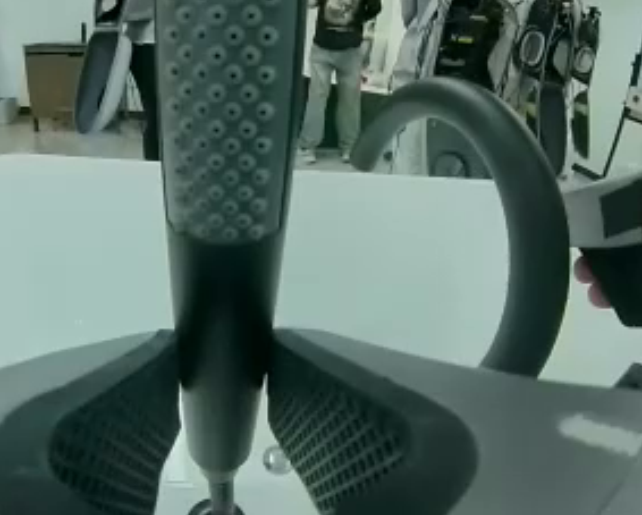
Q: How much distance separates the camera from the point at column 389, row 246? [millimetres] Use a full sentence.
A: The range from the camera to the point at column 389, row 246 is 877 millimetres.
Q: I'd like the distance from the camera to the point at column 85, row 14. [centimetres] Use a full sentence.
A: The z-distance from the camera to the point at column 85, row 14 is 193 centimetres.
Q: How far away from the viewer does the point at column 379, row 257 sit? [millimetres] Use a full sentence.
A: The range from the camera to the point at column 379, row 257 is 865 millimetres.
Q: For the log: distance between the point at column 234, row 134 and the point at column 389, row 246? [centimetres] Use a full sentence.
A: The straight-line distance between the point at column 234, row 134 and the point at column 389, row 246 is 83 centimetres.
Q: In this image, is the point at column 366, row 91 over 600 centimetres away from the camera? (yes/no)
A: No
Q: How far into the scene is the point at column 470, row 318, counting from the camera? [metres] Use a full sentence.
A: From the lens, the point at column 470, row 318 is about 0.88 metres away.
